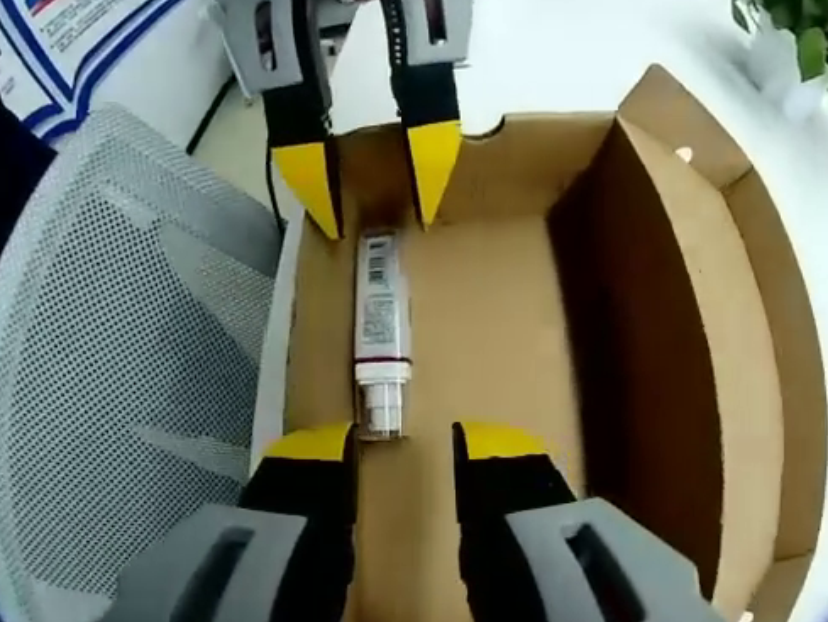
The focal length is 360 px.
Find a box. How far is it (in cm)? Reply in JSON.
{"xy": [613, 307], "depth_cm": 16.6}
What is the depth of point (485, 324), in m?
0.202
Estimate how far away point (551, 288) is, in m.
0.204
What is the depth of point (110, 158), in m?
0.155
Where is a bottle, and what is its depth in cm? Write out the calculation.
Location: (385, 333)
Edge pixels: (354, 336), (410, 336)
Size in pixels = 410 − 354 = 56 px
Physical size ≈ 2.9 cm
Depth = focal length × physical size ÷ size in pixels = 360 × 2.9 ÷ 56 = 18.6 cm
